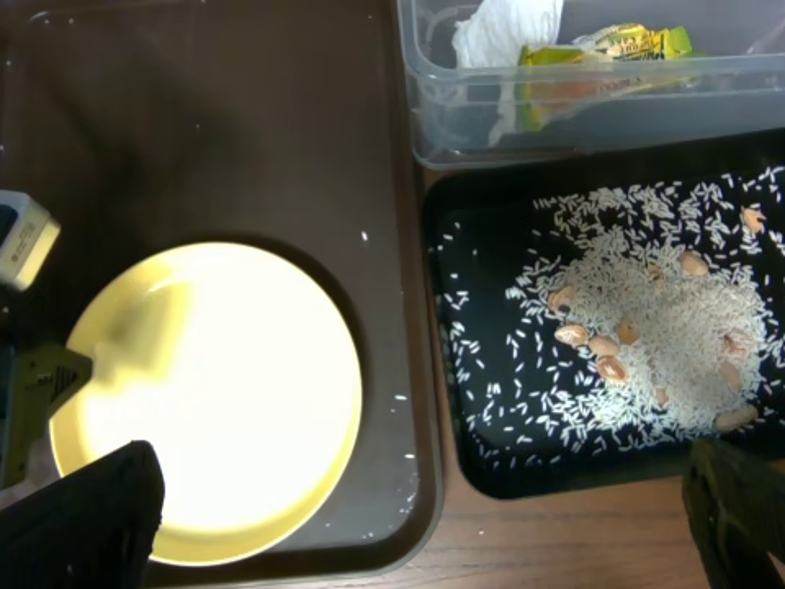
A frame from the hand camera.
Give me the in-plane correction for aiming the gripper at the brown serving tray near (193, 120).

Left by 6.0 inches, then up by 1.1 inches.

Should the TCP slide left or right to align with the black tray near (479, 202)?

Right.

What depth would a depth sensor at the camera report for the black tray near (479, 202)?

~13.7 inches.

